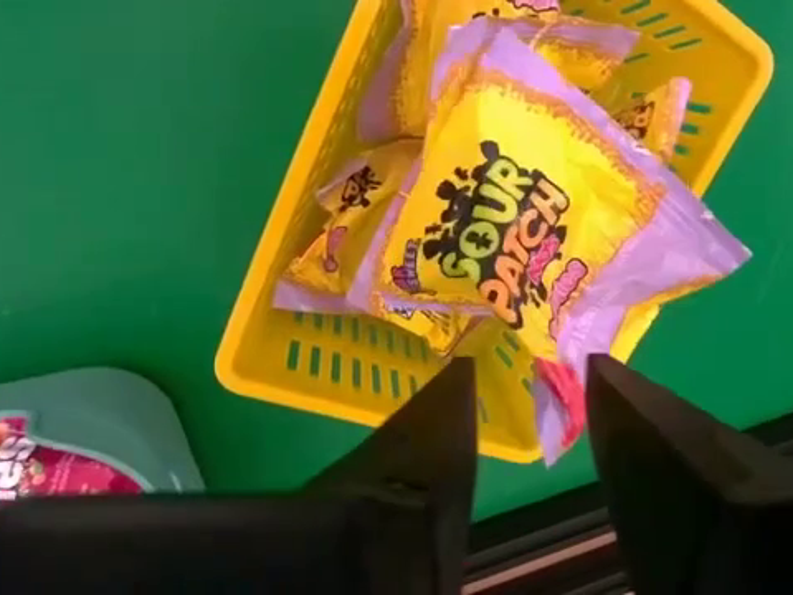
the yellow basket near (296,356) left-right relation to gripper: Left
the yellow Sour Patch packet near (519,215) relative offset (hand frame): Left 0 centimetres, up 3 centimetres and forward 2 centimetres
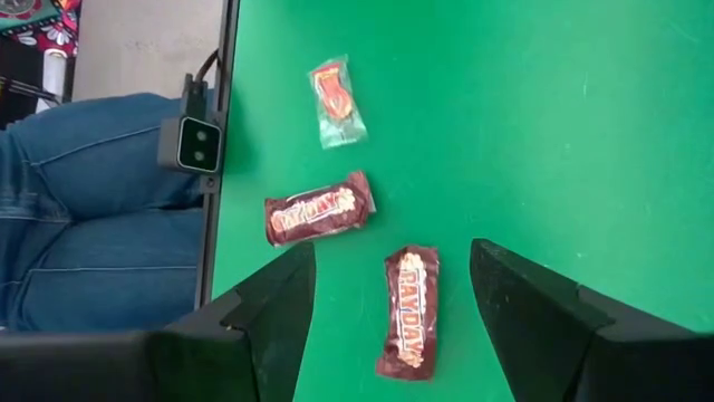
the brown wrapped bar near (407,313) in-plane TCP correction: Right 2 centimetres and down 10 centimetres
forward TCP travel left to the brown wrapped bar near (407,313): 11 centimetres
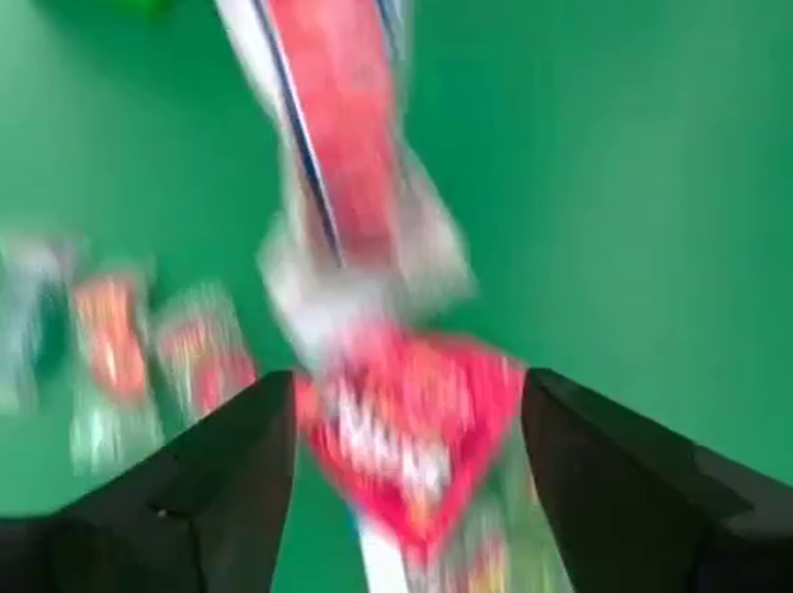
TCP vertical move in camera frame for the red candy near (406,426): Down
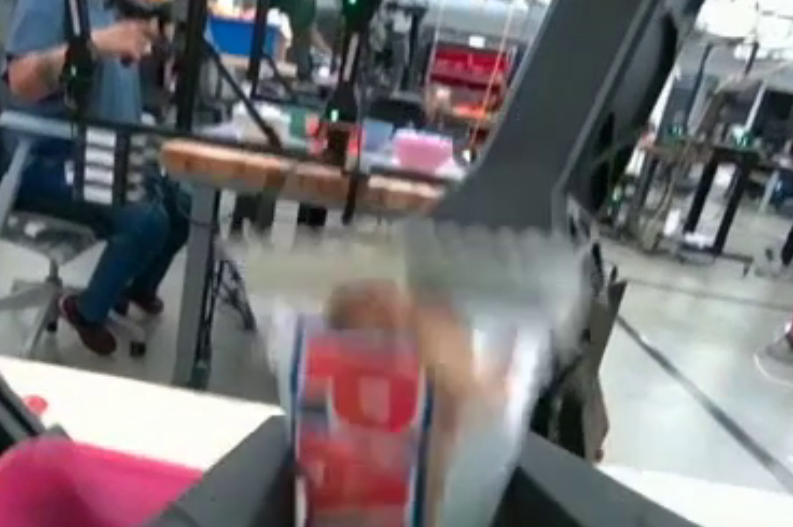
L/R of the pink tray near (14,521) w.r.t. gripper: Left
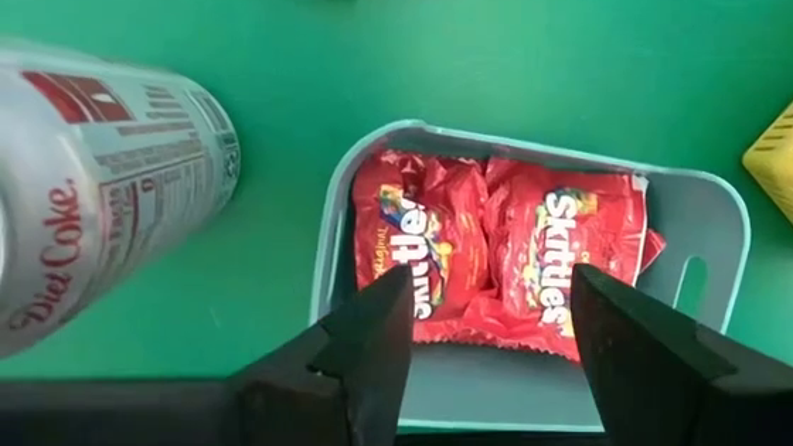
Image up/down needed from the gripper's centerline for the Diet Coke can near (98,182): Up
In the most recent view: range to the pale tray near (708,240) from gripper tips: 12 centimetres
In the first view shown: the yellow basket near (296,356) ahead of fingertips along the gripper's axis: 5 centimetres
